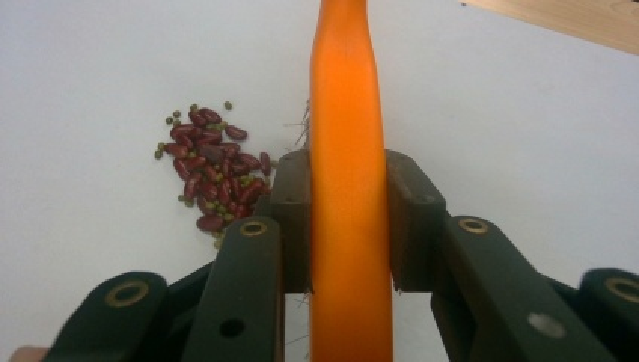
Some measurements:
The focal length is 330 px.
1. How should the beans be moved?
Gently, so they don't scatter
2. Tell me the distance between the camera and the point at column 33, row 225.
roughly 18.1 centimeters
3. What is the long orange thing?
Probably a brush handle
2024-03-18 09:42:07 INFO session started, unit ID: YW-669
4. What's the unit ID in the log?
YW-669
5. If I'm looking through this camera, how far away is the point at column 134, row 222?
roughly 18.5 centimeters
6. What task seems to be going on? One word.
Sweeping
